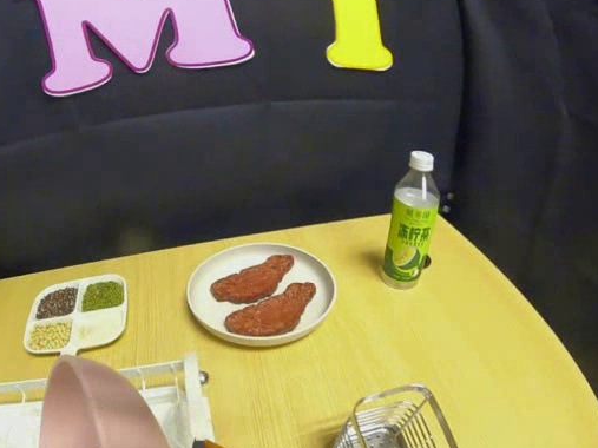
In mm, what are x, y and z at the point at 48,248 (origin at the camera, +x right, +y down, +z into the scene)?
(-440, 37, 584)

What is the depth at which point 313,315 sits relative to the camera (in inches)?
19.02

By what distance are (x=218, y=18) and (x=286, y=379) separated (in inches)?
24.01

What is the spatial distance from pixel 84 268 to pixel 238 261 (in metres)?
0.27

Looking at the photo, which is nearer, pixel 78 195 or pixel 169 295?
pixel 169 295

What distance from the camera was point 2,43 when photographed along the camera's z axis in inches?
15.67

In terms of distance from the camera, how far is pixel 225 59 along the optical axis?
1.911ft

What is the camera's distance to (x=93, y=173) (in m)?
0.57

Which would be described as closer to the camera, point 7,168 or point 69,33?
point 69,33

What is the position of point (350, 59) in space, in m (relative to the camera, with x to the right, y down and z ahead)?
(0.126, -0.363, 0.687)

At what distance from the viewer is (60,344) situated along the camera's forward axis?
39.1cm

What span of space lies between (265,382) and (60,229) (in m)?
0.47

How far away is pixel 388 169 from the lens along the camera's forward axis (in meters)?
0.85

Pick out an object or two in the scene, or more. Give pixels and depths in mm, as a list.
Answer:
- green bottle [411, 226]: 503 mm

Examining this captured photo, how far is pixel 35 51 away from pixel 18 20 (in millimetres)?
73

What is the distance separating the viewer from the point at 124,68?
0.52m

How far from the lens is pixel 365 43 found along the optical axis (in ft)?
2.24

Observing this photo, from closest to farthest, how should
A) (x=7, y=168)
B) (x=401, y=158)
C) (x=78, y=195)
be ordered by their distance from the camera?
(x=7, y=168)
(x=78, y=195)
(x=401, y=158)
